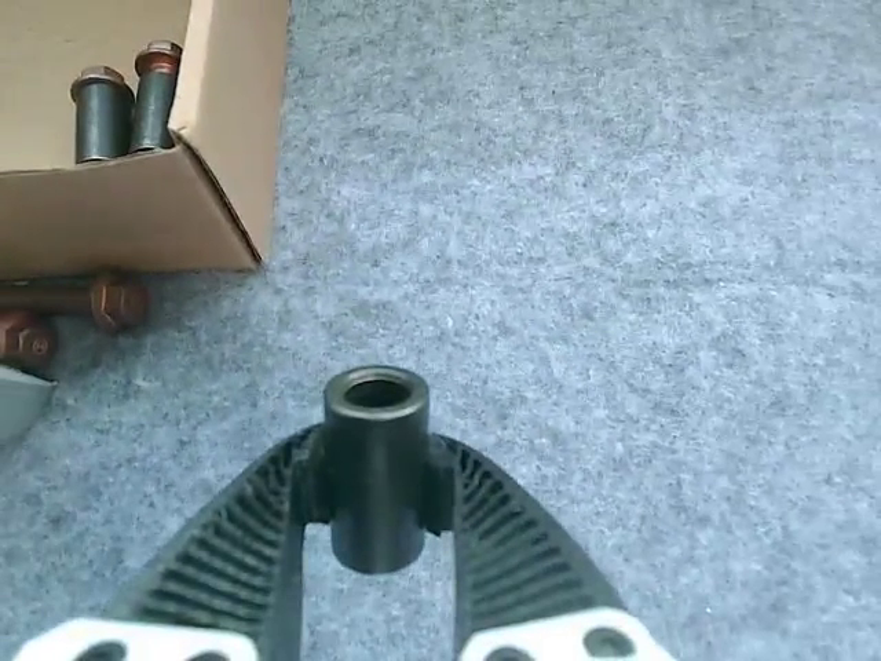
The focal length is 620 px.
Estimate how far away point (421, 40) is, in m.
0.240
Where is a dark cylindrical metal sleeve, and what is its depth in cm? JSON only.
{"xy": [375, 433], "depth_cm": 10.5}
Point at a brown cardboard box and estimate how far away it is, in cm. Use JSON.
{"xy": [182, 207], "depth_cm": 17.0}
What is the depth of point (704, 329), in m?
0.189
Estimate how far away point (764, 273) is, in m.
0.195
